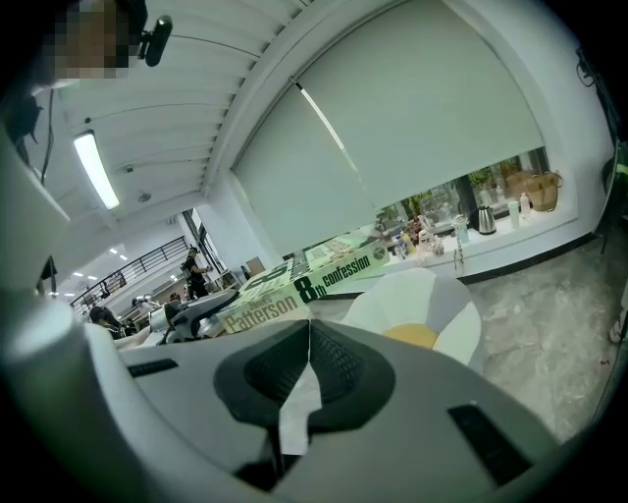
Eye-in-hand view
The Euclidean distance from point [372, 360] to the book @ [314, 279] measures 14 cm.
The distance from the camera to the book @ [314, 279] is 19 cm.
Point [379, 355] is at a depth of 6 cm.
